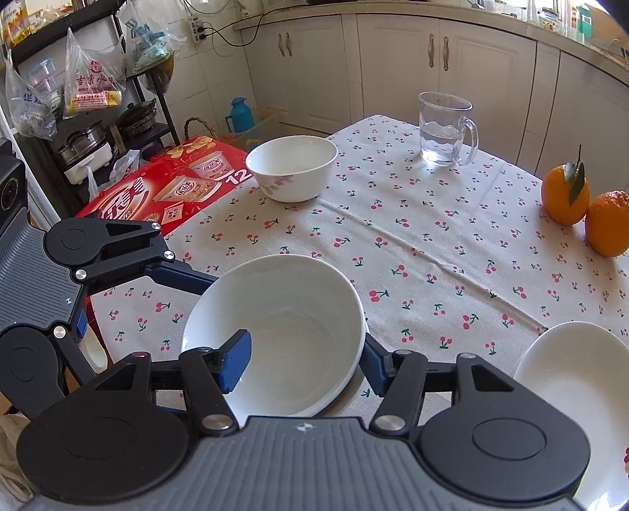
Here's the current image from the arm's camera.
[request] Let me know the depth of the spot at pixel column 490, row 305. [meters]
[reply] Around 0.229 m.
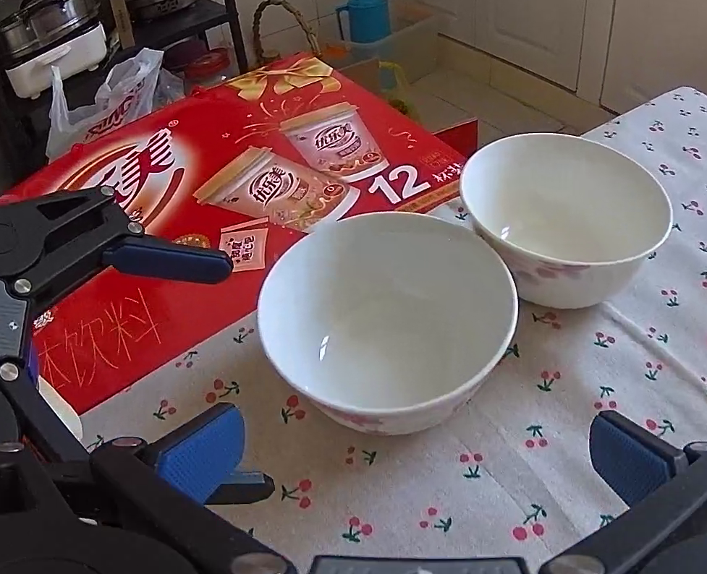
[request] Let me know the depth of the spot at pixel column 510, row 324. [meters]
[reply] Around 0.205 m.
